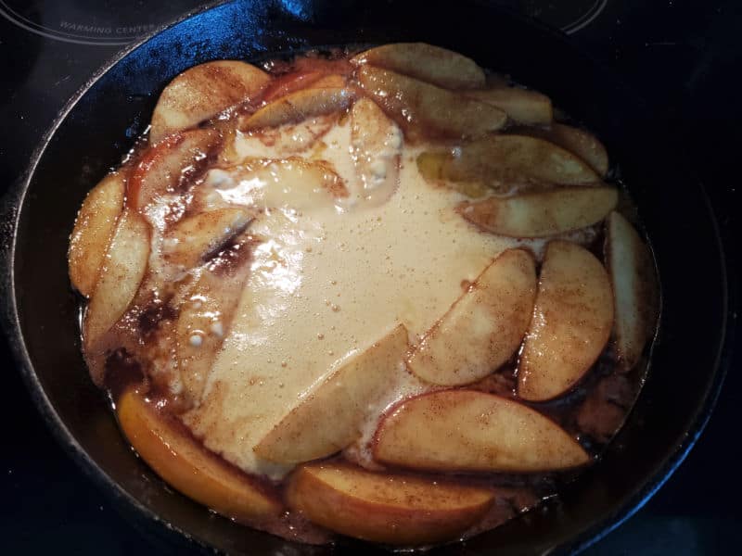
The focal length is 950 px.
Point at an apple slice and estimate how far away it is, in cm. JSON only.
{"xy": [474, 435], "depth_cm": 33.1}
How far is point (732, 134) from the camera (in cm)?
43.3
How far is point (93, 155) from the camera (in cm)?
38.3
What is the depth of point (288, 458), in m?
0.33
